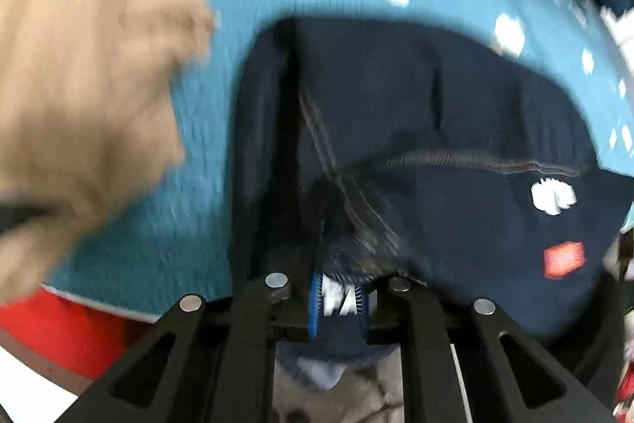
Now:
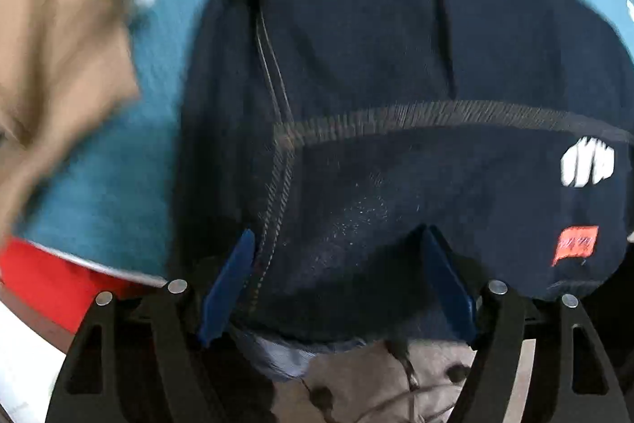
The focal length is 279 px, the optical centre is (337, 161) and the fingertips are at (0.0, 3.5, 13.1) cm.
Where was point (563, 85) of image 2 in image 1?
[528, 138]
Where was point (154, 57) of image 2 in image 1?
[194, 120]
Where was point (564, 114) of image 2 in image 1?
[530, 160]
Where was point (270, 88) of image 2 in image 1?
[316, 147]
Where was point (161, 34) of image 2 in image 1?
[196, 96]
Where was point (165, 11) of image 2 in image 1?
[198, 73]
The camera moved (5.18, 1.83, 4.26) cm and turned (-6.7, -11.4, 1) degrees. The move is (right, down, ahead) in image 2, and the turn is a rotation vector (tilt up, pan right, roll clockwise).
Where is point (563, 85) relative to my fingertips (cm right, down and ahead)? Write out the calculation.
In image 1: (528, 138)
Lens distortion: too large to triangulate
Depth ≈ 14.0 cm
Right of the camera ≈ 15.7 cm
Down from the camera ≈ -5.3 cm
From the fingertips = (right, down, depth) - fingertips = (15.7, -5.3, 14.0) - (0.0, 3.5, 13.1) = (15.7, -8.8, 0.9) cm
Between the fingers? no
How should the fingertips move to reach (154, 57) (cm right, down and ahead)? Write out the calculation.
In image 1: (194, 120)
Lens distortion: too large to triangulate
Depth ≈ 14.0 cm
Right of the camera ≈ -11.7 cm
Down from the camera ≈ -6.6 cm
From the fingertips = (right, down, depth) - fingertips = (-11.7, -6.6, 14.0) - (0.0, 3.5, 13.1) = (-11.7, -10.1, 0.9) cm
Between the fingers? no
